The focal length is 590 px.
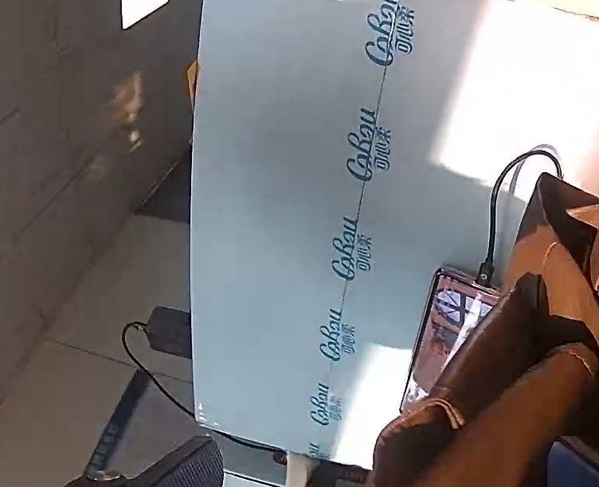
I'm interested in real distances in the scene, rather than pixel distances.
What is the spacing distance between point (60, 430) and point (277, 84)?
292.1 cm

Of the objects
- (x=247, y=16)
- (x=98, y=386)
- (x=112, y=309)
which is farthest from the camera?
(x=112, y=309)

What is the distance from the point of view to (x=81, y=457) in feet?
9.00

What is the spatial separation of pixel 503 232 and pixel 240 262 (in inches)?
8.54

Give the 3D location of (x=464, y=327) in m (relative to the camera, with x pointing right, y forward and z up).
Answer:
(0.128, 0.448, -0.065)

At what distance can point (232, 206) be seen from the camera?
48.0 centimetres

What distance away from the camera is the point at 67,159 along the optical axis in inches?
122.01

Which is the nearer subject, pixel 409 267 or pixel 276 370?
pixel 409 267

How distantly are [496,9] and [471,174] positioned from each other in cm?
11.9

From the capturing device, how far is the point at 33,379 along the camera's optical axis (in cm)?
302.9

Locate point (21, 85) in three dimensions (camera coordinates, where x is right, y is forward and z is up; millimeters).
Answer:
(-1331, 2532, 762)

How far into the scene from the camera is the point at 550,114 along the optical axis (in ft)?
1.22

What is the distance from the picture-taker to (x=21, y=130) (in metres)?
2.63

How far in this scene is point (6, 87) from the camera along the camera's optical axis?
2.44m

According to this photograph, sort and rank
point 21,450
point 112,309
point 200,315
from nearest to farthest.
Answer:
1. point 200,315
2. point 21,450
3. point 112,309

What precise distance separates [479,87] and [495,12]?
0.05 m

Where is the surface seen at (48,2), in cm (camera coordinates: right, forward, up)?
(-123.3, 252.7, 117.0)

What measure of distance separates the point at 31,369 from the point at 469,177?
10.578 feet

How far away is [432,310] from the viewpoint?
0.46 m

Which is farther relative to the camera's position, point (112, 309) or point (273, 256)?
point (112, 309)

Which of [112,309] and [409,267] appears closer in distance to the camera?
[409,267]

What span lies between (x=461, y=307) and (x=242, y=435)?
0.30 meters

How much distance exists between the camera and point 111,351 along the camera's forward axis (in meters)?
3.22
